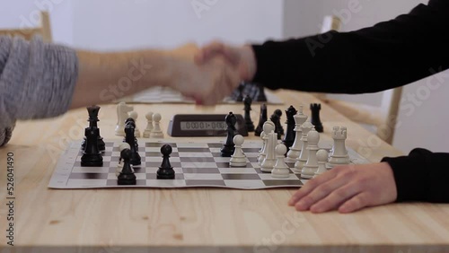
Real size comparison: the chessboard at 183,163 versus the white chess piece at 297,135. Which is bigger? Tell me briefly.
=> It'd be the chessboard.
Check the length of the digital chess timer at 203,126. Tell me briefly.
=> I'd guess 0.14 m.
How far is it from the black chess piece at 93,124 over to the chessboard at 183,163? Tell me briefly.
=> Approximately 0.22 m.
